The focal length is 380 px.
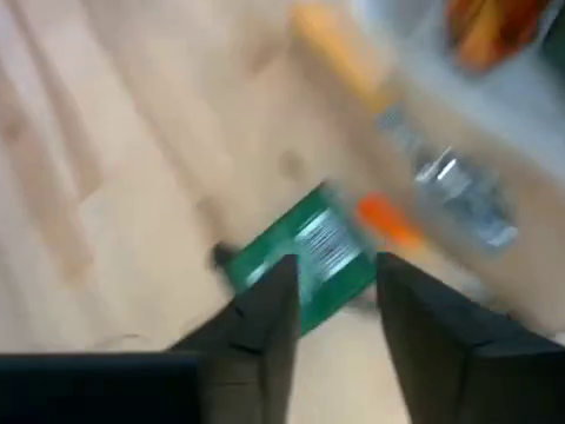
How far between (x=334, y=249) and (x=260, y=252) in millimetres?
43

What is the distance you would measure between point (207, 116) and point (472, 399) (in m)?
0.250

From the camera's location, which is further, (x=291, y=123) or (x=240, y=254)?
(x=291, y=123)

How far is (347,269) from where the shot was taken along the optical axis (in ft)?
0.641

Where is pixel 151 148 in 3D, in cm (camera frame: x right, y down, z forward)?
(-9.7, -4.7, 29.3)

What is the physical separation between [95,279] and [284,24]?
23.4cm

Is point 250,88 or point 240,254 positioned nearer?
point 240,254

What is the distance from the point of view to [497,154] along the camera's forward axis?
20.0 cm

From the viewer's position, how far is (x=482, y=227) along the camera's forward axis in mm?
179

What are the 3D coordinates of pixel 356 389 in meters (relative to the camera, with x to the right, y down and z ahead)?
(0.043, 0.103, 0.220)

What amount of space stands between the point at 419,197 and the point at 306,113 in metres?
0.089

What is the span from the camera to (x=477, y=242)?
7.23 inches

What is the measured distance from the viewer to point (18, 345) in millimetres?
330

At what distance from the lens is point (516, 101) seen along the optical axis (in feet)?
0.637

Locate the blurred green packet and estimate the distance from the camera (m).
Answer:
(305, 240), 0.205 m

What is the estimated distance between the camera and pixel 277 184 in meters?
0.250

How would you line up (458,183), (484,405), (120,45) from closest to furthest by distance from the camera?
(484,405), (458,183), (120,45)

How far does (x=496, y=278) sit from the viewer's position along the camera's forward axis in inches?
7.71
